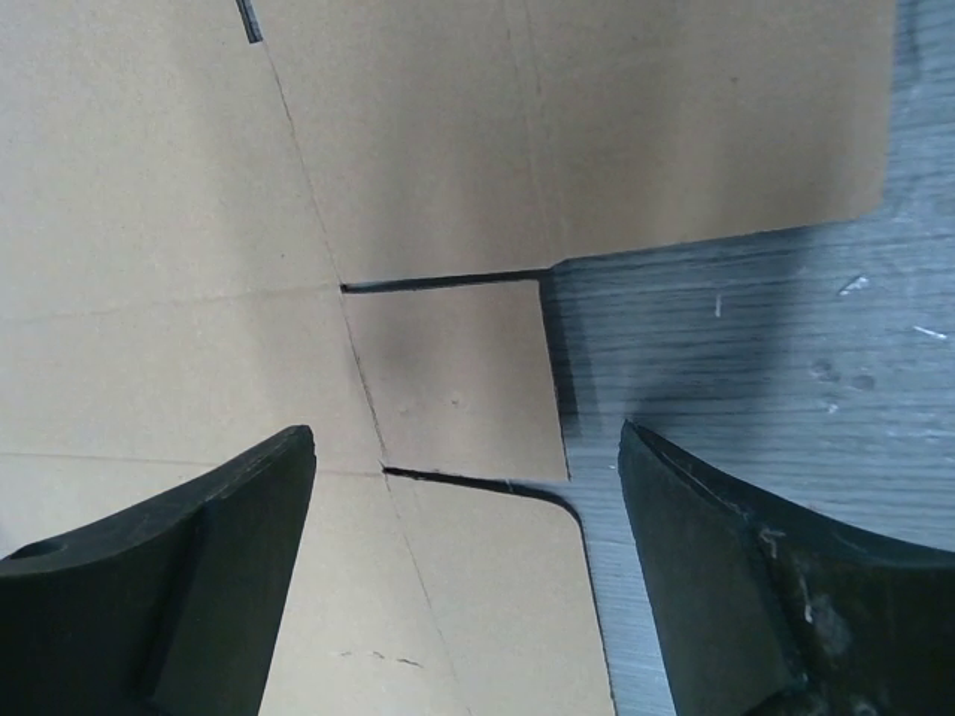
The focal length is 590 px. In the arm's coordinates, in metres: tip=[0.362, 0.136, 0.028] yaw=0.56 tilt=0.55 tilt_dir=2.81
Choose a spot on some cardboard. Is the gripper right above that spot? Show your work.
Cardboard: pixel (452, 358)
Going straight down, the gripper lands at: (476, 414)
Gap right in the image ≈ -0.008 m
Gap up in the image ≈ 0.014 m
Image right, in the arm's axes = (cos(yaw), sin(yaw)) = (cos(0.56), sin(0.56)) = (0.847, 0.531)
Image up, in the arm's axes = (-sin(yaw), cos(yaw)) = (-0.531, 0.847)
Move = gap right * image right + gap up * image up = -0.008 * (0.847, 0.531) + 0.014 * (-0.531, 0.847) = (-0.014, 0.008) m
New position = tip + move = (0.362, 0.136) + (-0.014, 0.008) = (0.348, 0.144) m
Distance to move = sqrt((-0.014)^2 + 0.008^2) = 0.016 m
Lined up (within 0.02 m)? 0.016 < 0.02, so yes
